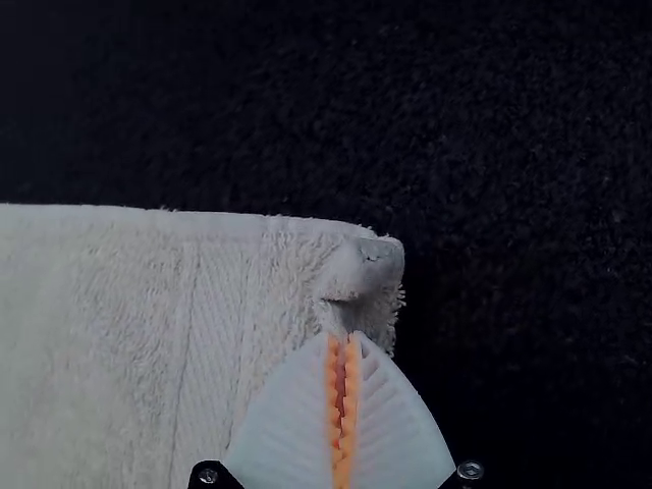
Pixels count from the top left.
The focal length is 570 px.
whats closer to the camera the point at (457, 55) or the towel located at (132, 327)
The point at (457, 55) is closer.
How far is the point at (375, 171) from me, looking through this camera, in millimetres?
140 millimetres, roughly.
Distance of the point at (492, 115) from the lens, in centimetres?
Depth: 13.1 centimetres.
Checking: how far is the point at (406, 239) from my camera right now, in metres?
0.133 metres, roughly.
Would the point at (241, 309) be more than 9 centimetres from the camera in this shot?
Yes.
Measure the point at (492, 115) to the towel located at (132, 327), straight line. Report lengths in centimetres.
That's roughly 11.9 centimetres.
